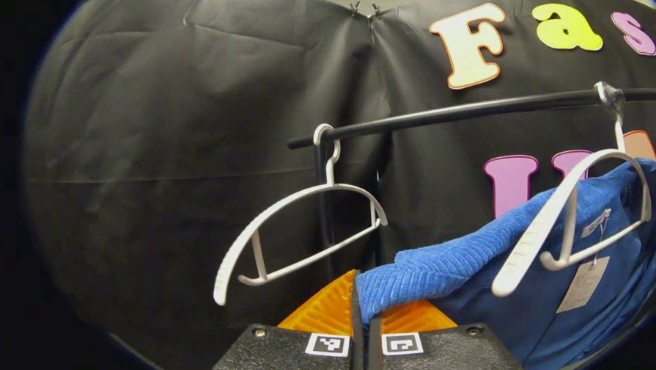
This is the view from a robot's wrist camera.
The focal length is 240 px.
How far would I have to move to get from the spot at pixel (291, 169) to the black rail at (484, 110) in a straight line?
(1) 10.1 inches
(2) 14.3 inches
2
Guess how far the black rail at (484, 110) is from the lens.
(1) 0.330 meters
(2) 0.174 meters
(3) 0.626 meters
2
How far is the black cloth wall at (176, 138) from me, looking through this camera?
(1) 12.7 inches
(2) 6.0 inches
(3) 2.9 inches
1
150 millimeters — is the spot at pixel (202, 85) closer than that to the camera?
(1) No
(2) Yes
1
